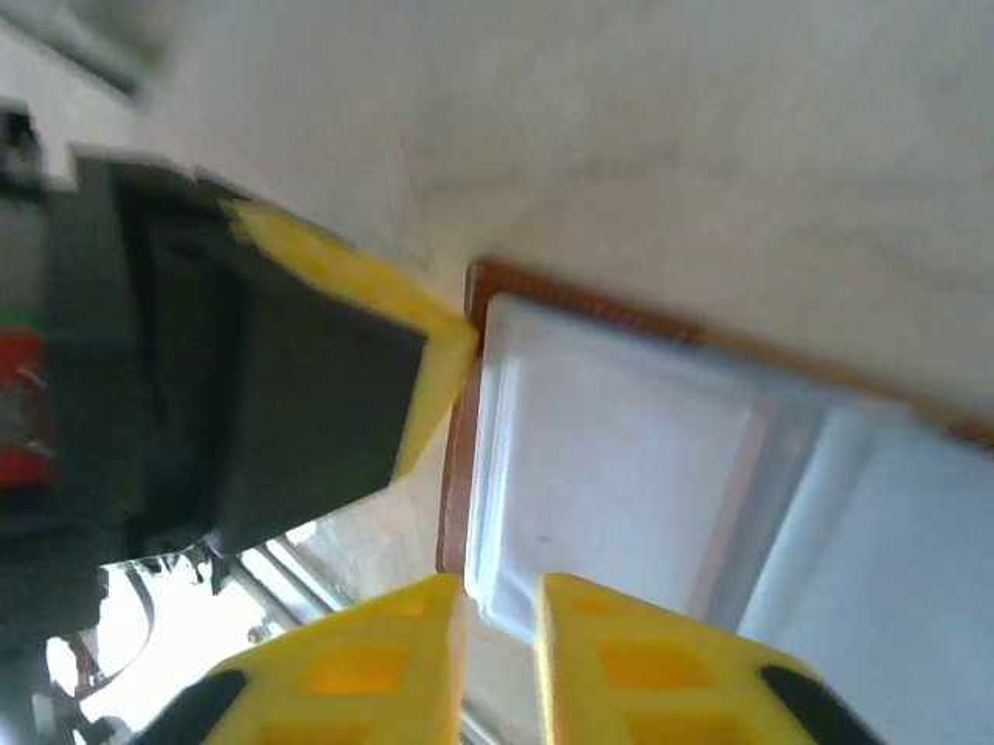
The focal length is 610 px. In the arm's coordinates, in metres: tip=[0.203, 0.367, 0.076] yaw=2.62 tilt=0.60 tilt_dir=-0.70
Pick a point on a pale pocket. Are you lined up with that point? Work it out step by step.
Pale pocket: at (623, 450)
Going straight down, the gripper lands at: (632, 462)
Gap right in the image ≈ -0.002 m
Gap up in the image ≈ 0.001 m
Image right, in the arm's axes = (cos(yaw), sin(yaw)) = (cos(2.62), sin(2.62)) = (-0.867, 0.498)
Image up, in the arm's axes = (-sin(yaw), cos(yaw)) = (-0.498, -0.867)
Move = gap right × image right + gap up × image up = -0.002 × (-0.867, 0.498) + 0.001 × (-0.498, -0.867) = (0.001, -0.002) m
Target = tip + move = (0.203, 0.367) + (0.001, -0.002) = (0.204, 0.365) m
Distance to move = √(0.001² + (-0.002)²) = 0.002 m
Lined up (within 0.02 m)? 0.002 < 0.02, so yes
